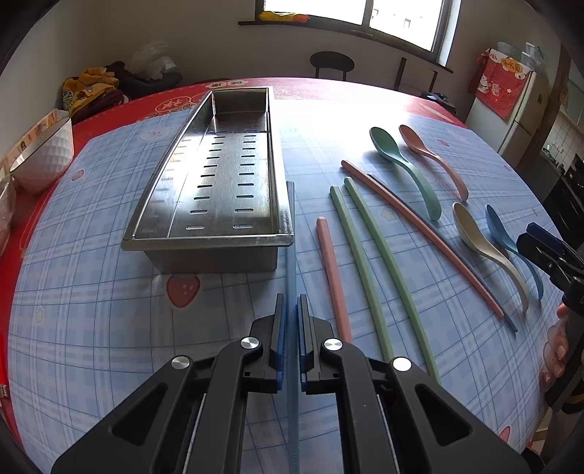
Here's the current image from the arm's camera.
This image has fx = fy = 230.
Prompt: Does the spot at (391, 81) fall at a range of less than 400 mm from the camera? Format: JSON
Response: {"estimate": false}

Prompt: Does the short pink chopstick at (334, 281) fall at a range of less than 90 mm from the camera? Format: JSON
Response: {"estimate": false}

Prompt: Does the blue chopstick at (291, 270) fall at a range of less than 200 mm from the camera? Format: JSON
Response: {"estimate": true}

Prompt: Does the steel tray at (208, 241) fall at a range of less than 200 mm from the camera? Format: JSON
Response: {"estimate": true}

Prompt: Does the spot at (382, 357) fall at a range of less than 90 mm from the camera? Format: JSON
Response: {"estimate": false}

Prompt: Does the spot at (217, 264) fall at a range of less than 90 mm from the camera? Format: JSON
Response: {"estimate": false}

